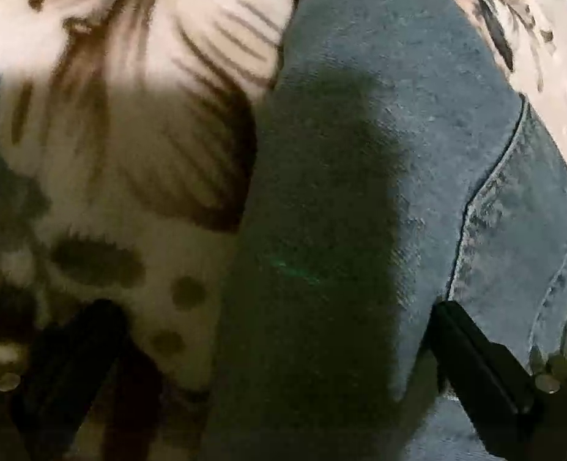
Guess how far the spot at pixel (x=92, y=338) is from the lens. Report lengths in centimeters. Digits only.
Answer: 8.0
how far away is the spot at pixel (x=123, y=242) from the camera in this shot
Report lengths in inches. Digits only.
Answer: 3.9
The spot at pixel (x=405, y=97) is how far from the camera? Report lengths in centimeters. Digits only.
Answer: 11.5
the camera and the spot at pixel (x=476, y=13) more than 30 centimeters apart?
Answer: no
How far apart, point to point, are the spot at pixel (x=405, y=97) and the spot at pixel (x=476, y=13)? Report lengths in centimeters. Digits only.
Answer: 15.9
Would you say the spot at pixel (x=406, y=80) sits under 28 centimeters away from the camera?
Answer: yes
